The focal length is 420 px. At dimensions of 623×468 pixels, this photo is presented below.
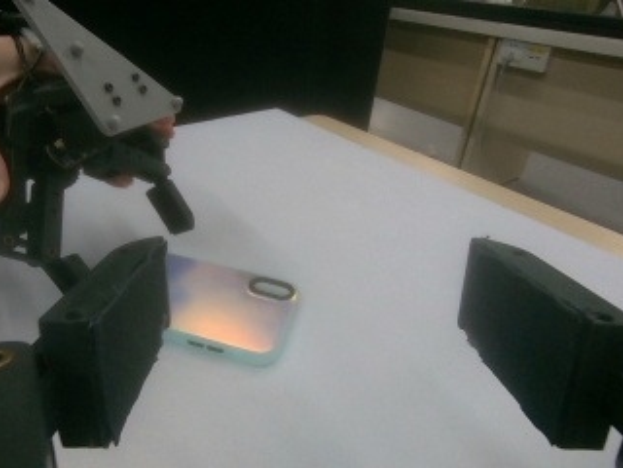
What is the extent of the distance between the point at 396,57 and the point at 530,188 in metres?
0.928

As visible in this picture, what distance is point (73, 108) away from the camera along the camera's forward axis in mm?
207

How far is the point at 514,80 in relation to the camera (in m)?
1.584

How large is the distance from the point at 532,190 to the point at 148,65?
1837mm

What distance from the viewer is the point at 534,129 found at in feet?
5.251

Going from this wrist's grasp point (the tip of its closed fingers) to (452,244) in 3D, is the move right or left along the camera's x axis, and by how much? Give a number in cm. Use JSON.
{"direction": "right", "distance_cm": 12.6}

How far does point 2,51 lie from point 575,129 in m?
1.690

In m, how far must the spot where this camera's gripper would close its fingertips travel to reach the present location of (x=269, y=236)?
0.264

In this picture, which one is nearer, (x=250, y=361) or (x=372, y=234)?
(x=250, y=361)

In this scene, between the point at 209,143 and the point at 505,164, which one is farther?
the point at 505,164

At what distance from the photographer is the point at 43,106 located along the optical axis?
0.678 ft

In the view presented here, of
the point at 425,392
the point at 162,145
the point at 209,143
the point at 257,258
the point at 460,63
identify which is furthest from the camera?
the point at 460,63

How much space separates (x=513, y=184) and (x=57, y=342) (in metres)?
2.363

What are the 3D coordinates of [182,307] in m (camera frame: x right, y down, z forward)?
(-0.090, 0.050, 0.286)

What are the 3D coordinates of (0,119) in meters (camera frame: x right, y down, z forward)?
(-0.168, -0.062, 0.215)

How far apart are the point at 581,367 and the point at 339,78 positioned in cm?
158.5

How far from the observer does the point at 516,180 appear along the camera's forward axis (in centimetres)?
221.4

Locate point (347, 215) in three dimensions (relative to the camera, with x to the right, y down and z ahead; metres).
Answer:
(0.034, -0.018, 0.418)

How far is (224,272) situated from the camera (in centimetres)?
32.4

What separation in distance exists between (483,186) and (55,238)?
1.613 feet

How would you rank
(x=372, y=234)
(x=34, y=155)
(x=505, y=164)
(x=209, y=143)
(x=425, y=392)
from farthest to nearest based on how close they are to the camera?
(x=505, y=164), (x=209, y=143), (x=372, y=234), (x=425, y=392), (x=34, y=155)

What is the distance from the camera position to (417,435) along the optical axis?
0.223 metres

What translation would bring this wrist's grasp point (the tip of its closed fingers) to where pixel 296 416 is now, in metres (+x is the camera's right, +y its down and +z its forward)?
(-0.008, 0.090, 0.112)

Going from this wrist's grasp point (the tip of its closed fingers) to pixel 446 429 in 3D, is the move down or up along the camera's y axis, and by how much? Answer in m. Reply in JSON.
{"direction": "down", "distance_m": 0.096}

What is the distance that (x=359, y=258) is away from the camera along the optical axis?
357 mm

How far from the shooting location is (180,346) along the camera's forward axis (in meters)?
0.257

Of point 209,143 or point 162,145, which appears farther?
point 209,143
